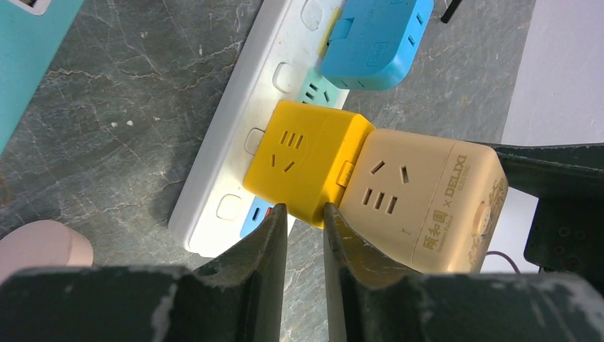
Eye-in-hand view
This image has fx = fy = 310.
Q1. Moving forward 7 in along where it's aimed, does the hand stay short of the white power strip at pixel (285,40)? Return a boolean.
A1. false

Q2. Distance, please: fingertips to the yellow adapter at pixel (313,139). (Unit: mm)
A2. 37 mm

